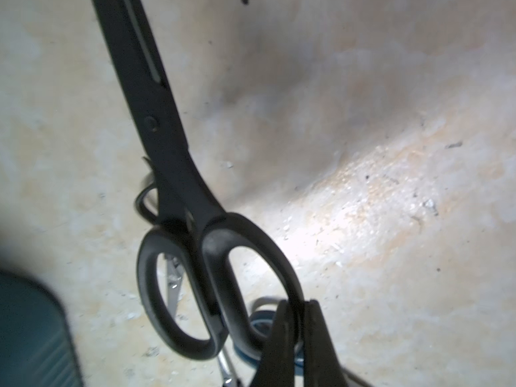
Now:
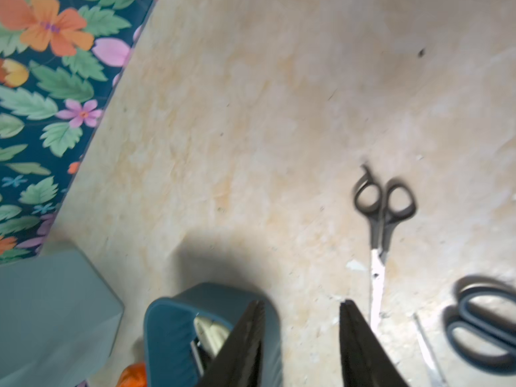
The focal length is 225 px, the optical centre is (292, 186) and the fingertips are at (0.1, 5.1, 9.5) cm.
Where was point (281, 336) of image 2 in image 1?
[68, 321]
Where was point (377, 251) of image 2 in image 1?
[173, 261]
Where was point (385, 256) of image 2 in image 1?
[181, 265]
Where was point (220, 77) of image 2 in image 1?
out of view
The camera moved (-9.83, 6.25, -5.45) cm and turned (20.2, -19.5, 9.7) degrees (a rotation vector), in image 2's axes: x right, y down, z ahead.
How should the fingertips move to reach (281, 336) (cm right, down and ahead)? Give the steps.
Match in image 1: (68, 321)
Lens distortion: small
With the camera's turn undone = (68, 321) rotated by (-20.2, 19.5, -9.7) degrees = (173, 440)
Disparity in x = 173 - 281 = -108 px
Pixels from centre = 173 - 292 = -119 px
Depth = (focal length * move right - pixels from centre * move ahead) / disparity = (225 * (-9.83) - (-119) * (-5.45)) / (-108) = (-2211.75 - 648.55) / (-108) = -2860.3 / (-108) = 26.5 cm
Right of the camera ~ -1.4 cm
Down from the camera ~ 16.4 cm
Offset = (right, down, depth) - fingertips = (-1.4, 16.4, 26.5) - (0.1, 5.1, 9.5) = (-1.5, 11.3, 17.0) cm
Between the fingers? no
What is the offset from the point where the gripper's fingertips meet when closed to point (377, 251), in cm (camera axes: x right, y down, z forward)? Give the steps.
Match in image 1: (173, 261)
Lens distortion: small
With the camera's turn undone = (173, 261) rotated by (-20.2, 19.5, -9.7) degrees = (267, 366)
Disparity in y = 366 - 251 = 115 px
Pixels from centre = 366 - 186 = 180 px
Depth = (focal length * move down - pixels from centre * move ahead) / disparity = (225 * 6.25 - 180 * (-5.45)) / 115 = (1406.25 - (-981)) / 115 = 2387.25 / 115 = 20.8 cm
Right of the camera ~ 7.8 cm
Down from the camera ~ 5.6 cm
Offset = (right, down, depth) - fingertips = (7.8, 5.6, 20.8) - (0.1, 5.1, 9.5) = (7.7, 0.5, 11.3) cm
Between the fingers? no
